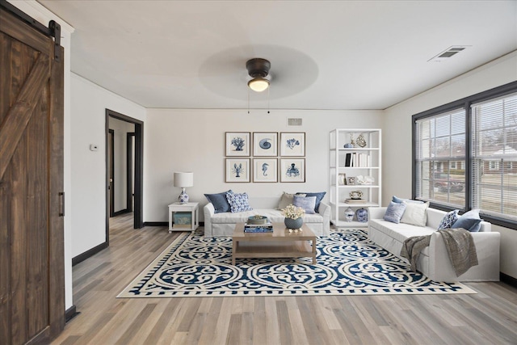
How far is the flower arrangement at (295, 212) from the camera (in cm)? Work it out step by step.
Edges: (282, 209), (305, 213)
Physical size: about 35.0 cm
Size in the image = sqrt((305 - 282)^2 + (213 - 209)^2) = 23 px
Focal length: about 260 px
Distance from the camera = focal length * physical size / size in the image = 260 * 35.0 / 23 = 395.7 cm
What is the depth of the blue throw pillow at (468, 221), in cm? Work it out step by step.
Edges: (452, 225), (480, 225)
Physical size: about 35.3 cm
Size in the image = 480 - 452 = 28 px
Distance from the camera = focal length * physical size / size in the image = 260 * 35.3 / 28 = 327.8 cm
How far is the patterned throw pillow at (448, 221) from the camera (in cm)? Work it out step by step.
Edges: (457, 209), (440, 229)
Physical size: about 35.3 cm
Size in the image = sqrt((457 - 440)^2 + (229 - 209)^2) = 26 px
Distance from the camera = focal length * physical size / size in the image = 260 * 35.3 / 26 = 353.0 cm
